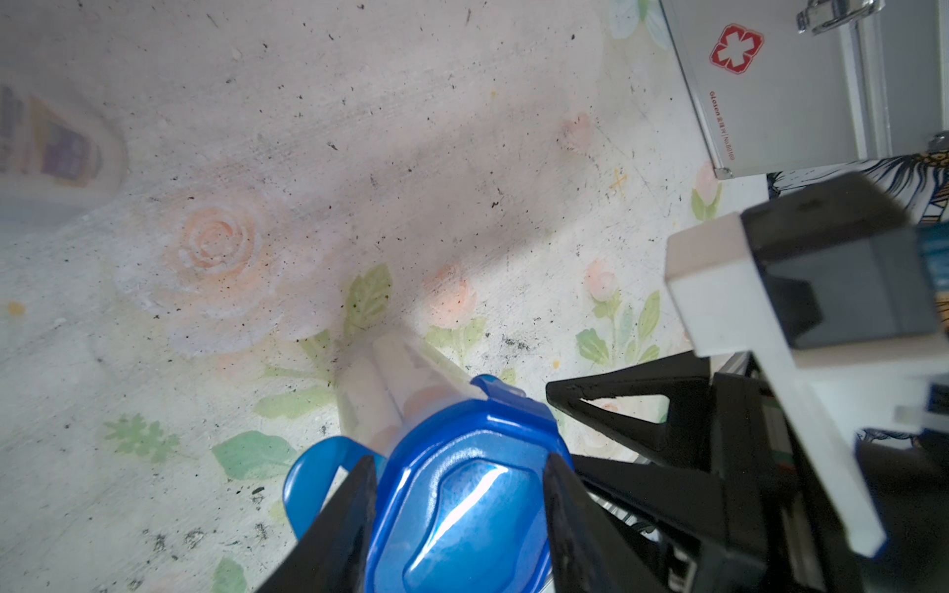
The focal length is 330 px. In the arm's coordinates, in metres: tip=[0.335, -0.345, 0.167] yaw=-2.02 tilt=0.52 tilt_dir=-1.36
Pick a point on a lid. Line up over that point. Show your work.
Lid: pixel (462, 502)
Where the gripper would land: (454, 459)
Offset right in the picture ≈ 0.003 m
Offset up in the picture ≈ -0.015 m
Picture right, in the arm's axes = (cos(yaw), sin(yaw)) = (cos(-2.02), sin(-2.02)) = (-0.434, -0.901)
Picture up, in the arm's axes = (-sin(yaw), cos(yaw)) = (0.901, -0.434)
Move = offset right * picture right + offset up * picture up = 0.003 * (-0.434, -0.901) + (-0.015) * (0.901, -0.434) = (-0.015, 0.004) m
Target = tip + move = (0.335, -0.345) + (-0.015, 0.004) = (0.320, -0.341) m
Distance to move = sqrt((-0.015)^2 + 0.004^2) = 0.016 m
Lined up before the move (within 0.02 m)? 0.016 < 0.02, so yes
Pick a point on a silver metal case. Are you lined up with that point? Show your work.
Silver metal case: pixel (780, 88)
Where the gripper would land: (454, 459)
Offset right in the picture ≈ 0.351 m
Offset up in the picture ≈ 0.179 m
Picture right, in the arm's axes = (cos(yaw), sin(yaw)) = (cos(-2.02), sin(-2.02)) = (-0.434, -0.901)
Picture up, in the arm's axes = (-sin(yaw), cos(yaw)) = (0.901, -0.434)
Move = offset right * picture right + offset up * picture up = 0.351 * (-0.434, -0.901) + 0.179 * (0.901, -0.434) = (0.009, -0.394) m
Target = tip + move = (0.335, -0.345) + (0.009, -0.394) = (0.344, -0.739) m
Distance to move = sqrt(0.009^2 + (-0.394)^2) = 0.394 m
Lined up (within 0.02 m)? 0.394 >= 0.02, so no
